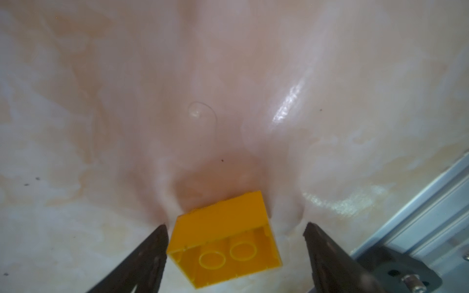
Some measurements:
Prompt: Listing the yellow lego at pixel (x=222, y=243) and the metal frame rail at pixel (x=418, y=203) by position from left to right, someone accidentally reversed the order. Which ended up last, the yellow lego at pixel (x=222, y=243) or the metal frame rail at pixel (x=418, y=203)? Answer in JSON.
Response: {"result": "the yellow lego"}

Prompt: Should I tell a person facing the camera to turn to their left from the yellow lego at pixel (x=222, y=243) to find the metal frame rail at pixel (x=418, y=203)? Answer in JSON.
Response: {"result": "yes"}

